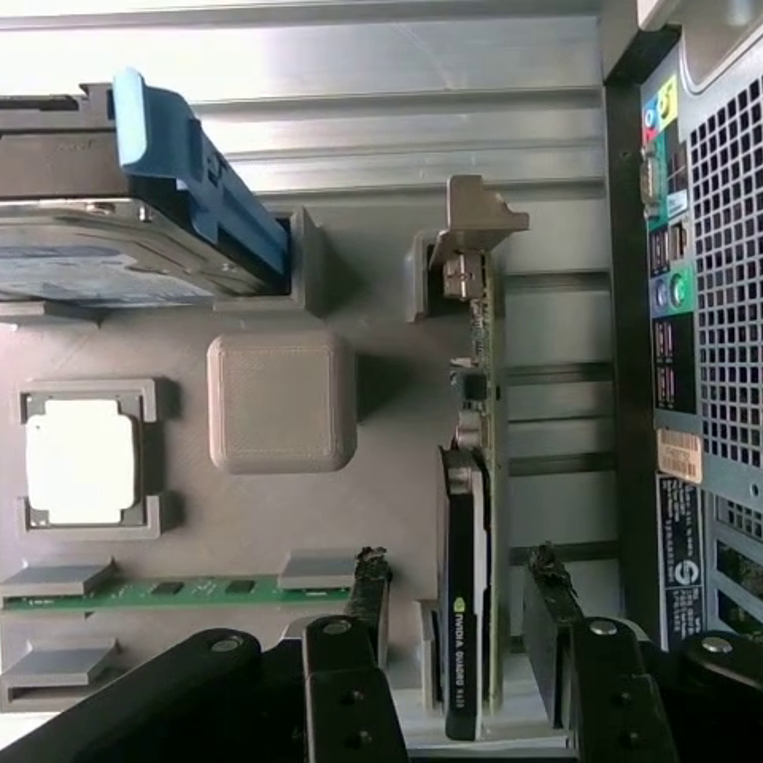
Query: If the hard drive were nudged away from the picture's centre line, which way would it travel, right or left?
Result: left
Query: Would the processor chip at pixel (81,460) take up more of the picture if it were relocated to the hard drive's position?
Result: yes
Query: Nudge the hard drive a little rightward in the picture: are the gpu and the hard drive then closer together or further apart?
Result: closer together
Query: If the gpu tows the processor chip at pixel (81,460) behind it, which way is the pair heading in the image, right or left?
Result: right
Query: Treated as a south-up map, would the hard drive lie to the north of the gpu?
Result: no
